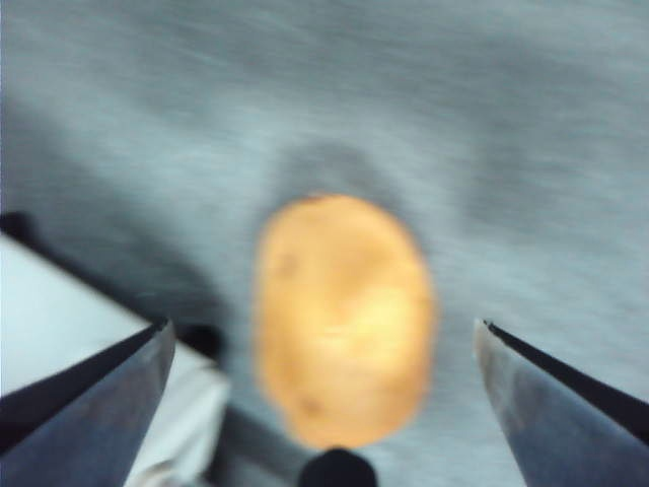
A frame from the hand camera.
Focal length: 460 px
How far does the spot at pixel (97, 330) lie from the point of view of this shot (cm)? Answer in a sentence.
The camera is 20.0 centimetres from the spot at pixel (97, 330).
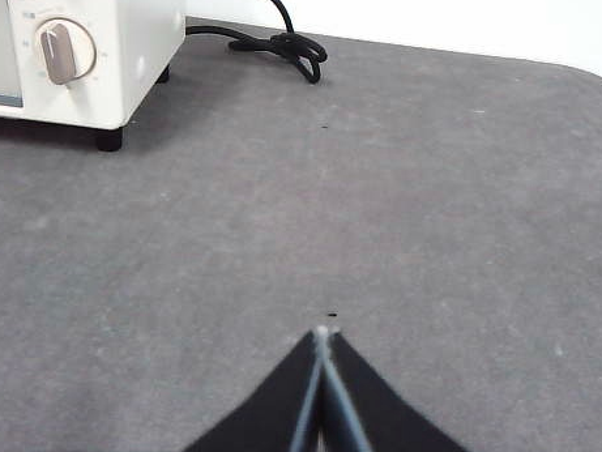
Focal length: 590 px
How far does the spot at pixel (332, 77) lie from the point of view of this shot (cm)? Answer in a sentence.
The camera is 62.6 centimetres from the spot at pixel (332, 77).
